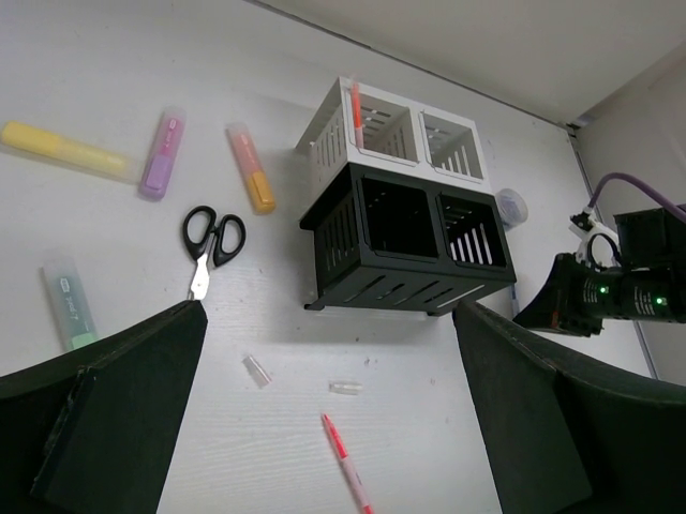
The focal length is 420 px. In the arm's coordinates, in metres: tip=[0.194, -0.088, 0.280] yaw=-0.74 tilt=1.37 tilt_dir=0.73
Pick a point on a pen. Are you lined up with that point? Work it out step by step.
Pen: at (348, 468)
Where the gripper would land if lowered vertically: (204, 406)
Error right in the image ≈ 0.144 m
Error up in the image ≈ -0.051 m
Image right, in the arm's axes = (cos(yaw), sin(yaw)) = (cos(-0.74), sin(-0.74)) = (0.738, -0.674)
Image up, in the arm's axes = (-sin(yaw), cos(yaw)) = (0.674, 0.738)
Move = error right · image right + error up · image up = 0.144 · (0.738, -0.674) + (-0.051) · (0.674, 0.738) = (0.072, -0.135) m
Target = tip + move = (0.194, -0.088) + (0.072, -0.135) = (0.266, -0.223) m
Length of the move = √(0.072² + (-0.135)²) = 0.153 m
Lined up (within 0.02 m)? 0.153 ≥ 0.02, so no
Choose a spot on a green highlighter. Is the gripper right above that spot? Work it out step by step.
Green highlighter: at (70, 310)
Where the gripper would land if lowered vertically: (204, 406)
Error right in the image ≈ -0.119 m
Error up in the image ≈ 0.067 m
Image right, in the arm's axes = (cos(yaw), sin(yaw)) = (cos(-0.74), sin(-0.74)) = (0.738, -0.674)
Image up, in the arm's axes = (-sin(yaw), cos(yaw)) = (0.674, 0.738)
Move = error right · image right + error up · image up = -0.119 · (0.738, -0.674) + 0.067 · (0.674, 0.738) = (-0.043, 0.130) m
Target = tip + move = (0.194, -0.088) + (-0.043, 0.130) = (0.151, 0.042) m
Length of the move = √((-0.043)² + 0.130²) = 0.137 m
Lined up (within 0.02 m)? 0.137 ≥ 0.02, so no
